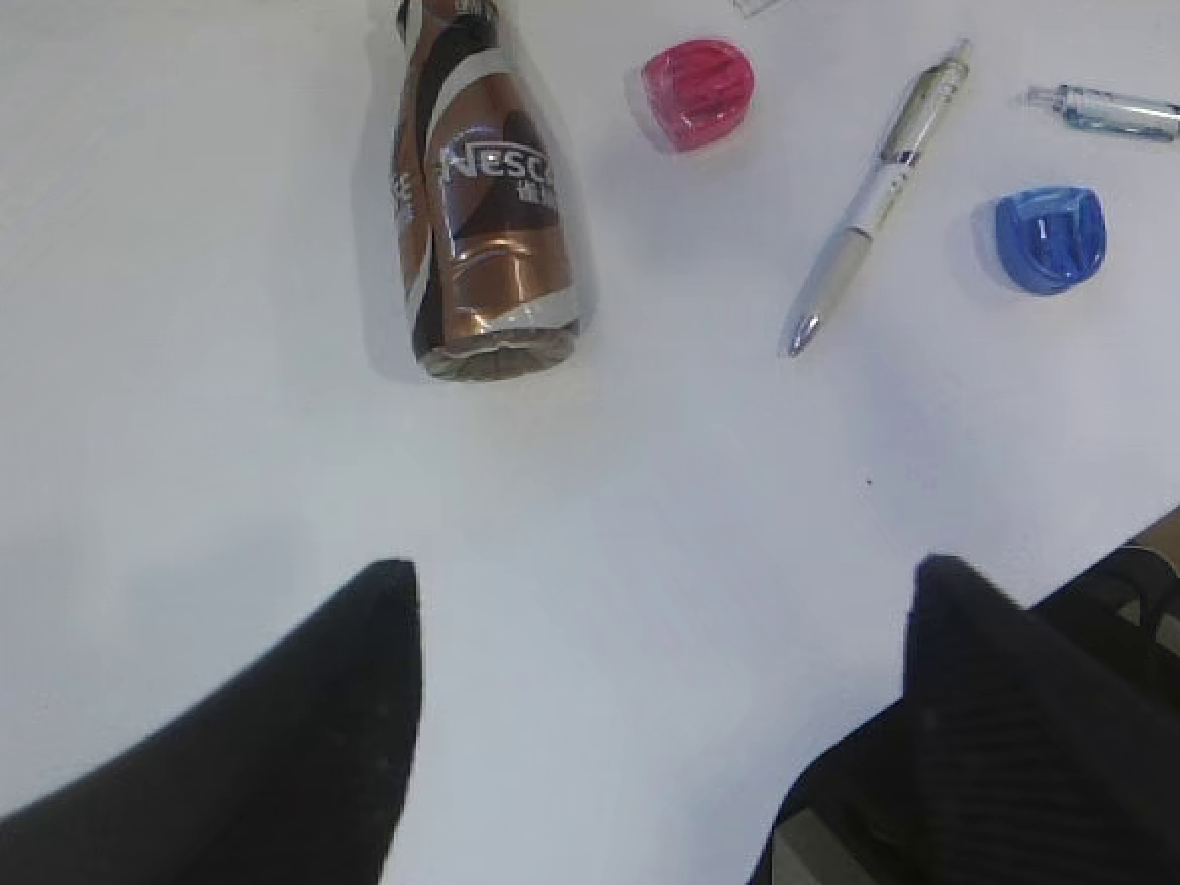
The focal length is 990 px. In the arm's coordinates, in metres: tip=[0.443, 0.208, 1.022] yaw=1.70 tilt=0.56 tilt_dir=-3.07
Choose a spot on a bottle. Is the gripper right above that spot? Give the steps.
Bottle: at (492, 304)
Going straight down, the gripper lands at: (627, 583)
Gap right in the picture ≈ -0.047 m
Gap up in the picture ≈ 0.090 m
Picture right, in the arm's axes = (cos(yaw), sin(yaw)) = (cos(1.70), sin(1.70)) = (-0.129, 0.992)
Picture up, in the arm's axes = (-sin(yaw), cos(yaw)) = (-0.992, -0.129)
Move = gap right × picture right + gap up × picture up = -0.047 × (-0.129, 0.992) + 0.090 × (-0.992, -0.129) = (-0.083, -0.058) m
Target = tip + move = (0.443, 0.208) + (-0.083, -0.058) = (0.360, 0.150) m
Length of the move = √((-0.083)² + (-0.058)²) = 0.101 m
Lined up (within 0.02 m)? 0.101 ≥ 0.02, so no
